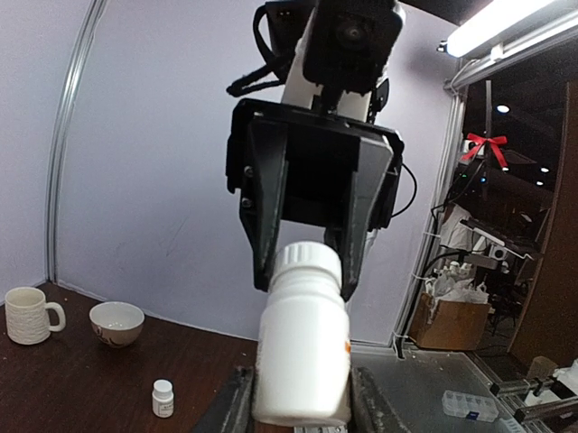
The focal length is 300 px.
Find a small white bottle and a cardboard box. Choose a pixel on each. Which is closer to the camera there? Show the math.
Small white bottle: at (303, 358), depth ≈ 8.4 cm
Cardboard box: at (456, 327), depth ≈ 76.6 cm
Compare the depths: 8.4 < 76.6
Answer: small white bottle
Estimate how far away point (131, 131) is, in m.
0.671
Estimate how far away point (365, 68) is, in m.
0.121
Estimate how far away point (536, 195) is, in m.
2.812
